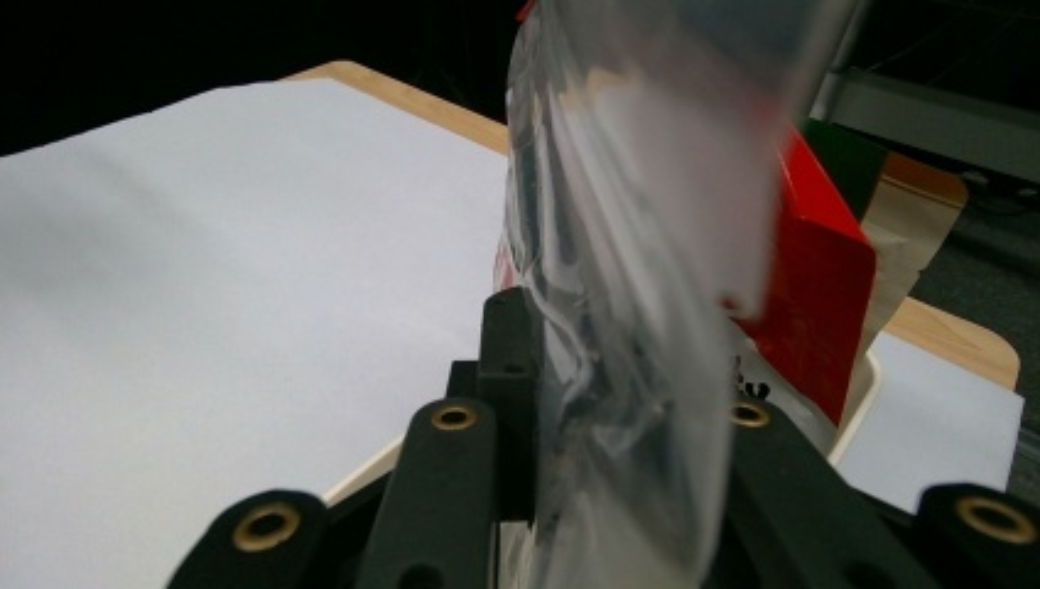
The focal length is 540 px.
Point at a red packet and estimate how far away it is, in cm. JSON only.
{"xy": [808, 327], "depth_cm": 13.9}
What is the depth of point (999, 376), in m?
0.356
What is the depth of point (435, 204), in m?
0.456
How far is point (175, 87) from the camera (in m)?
1.074
